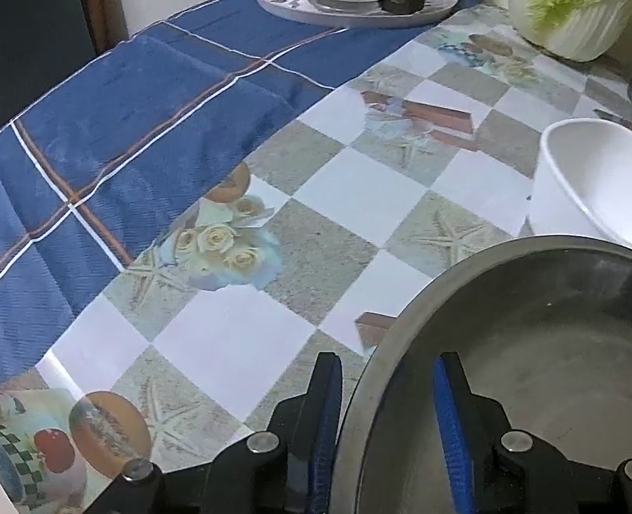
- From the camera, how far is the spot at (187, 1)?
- 890 mm
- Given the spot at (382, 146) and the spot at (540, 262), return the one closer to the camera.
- the spot at (540, 262)
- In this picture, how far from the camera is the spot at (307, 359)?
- 200 mm
